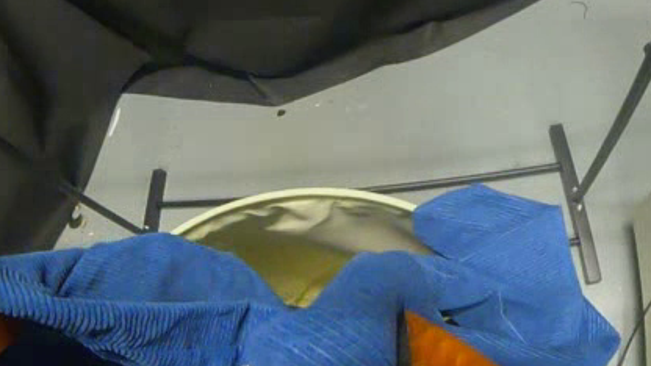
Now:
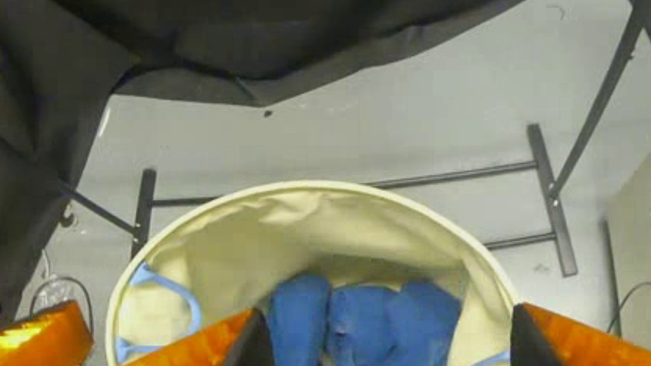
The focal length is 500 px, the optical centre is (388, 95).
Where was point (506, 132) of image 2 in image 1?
[528, 133]
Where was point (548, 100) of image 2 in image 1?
[572, 101]
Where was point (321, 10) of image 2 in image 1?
[337, 6]
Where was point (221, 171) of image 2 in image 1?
[233, 172]
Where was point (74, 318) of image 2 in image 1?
moved
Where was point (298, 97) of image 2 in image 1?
[312, 96]
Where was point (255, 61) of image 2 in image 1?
[269, 59]
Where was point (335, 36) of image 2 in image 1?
[351, 34]
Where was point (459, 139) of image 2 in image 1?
[479, 140]
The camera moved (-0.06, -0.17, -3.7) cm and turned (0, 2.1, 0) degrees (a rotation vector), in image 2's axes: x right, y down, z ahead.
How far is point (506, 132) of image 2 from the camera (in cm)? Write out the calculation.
In image 1: (528, 133)
Lens distortion: too large to triangulate
Estimated depth ≈ 103.8 cm
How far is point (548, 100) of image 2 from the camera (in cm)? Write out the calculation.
In image 1: (572, 101)
Lens distortion: too large to triangulate
Estimated depth ≈ 106.7 cm
